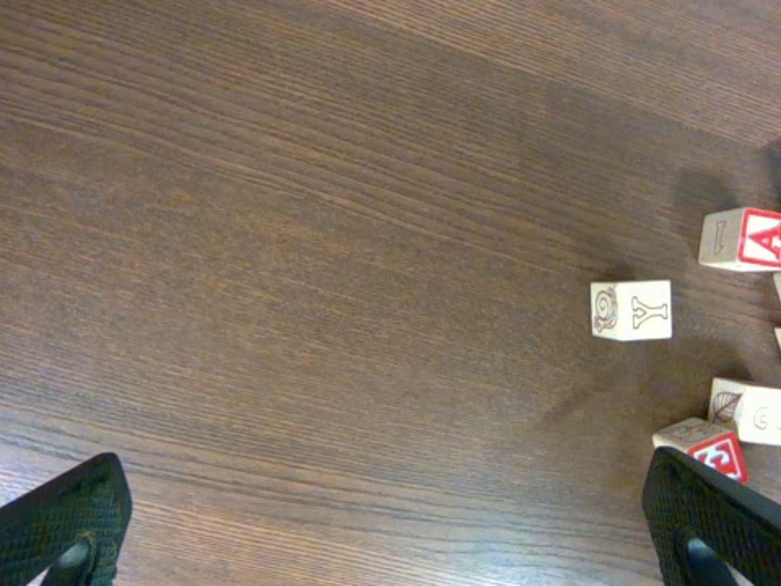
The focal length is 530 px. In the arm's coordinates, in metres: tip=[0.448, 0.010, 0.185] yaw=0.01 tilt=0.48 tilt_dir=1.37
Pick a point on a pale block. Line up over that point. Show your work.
Pale block: at (633, 316)
Spot straight below the gripper: (349, 360)
Gap right in the image: about 0.145 m
Gap up in the image: about 0.026 m
Image right, in the arm's axes = (cos(yaw), sin(yaw)) = (cos(0.01), sin(0.01)) = (1.000, 0.010)
Image up, in the arm's axes = (-sin(yaw), cos(yaw)) = (-0.010, 1.000)
Move = gap right * image right + gap up * image up = 0.145 * (1.000, 0.010) + 0.026 * (-0.010, 1.000) = (0.145, 0.027) m
New position = tip + move = (0.448, 0.010) + (0.145, 0.027) = (0.593, 0.037) m
Length of the move = sqrt(0.145^2 + 0.027^2) = 0.147 m
Lined up before the move (within 0.02 m)? 0.147 >= 0.02, so no
